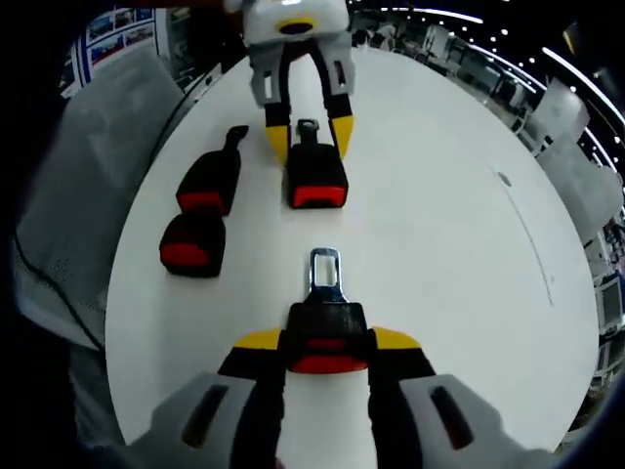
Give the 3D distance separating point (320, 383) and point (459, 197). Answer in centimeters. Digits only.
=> 26.4
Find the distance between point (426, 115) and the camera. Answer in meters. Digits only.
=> 0.345
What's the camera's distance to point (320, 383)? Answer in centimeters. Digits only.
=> 11.9
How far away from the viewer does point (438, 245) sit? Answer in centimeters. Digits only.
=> 18.3
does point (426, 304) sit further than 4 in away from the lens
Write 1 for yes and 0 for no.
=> 1
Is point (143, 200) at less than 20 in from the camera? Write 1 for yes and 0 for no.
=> 1
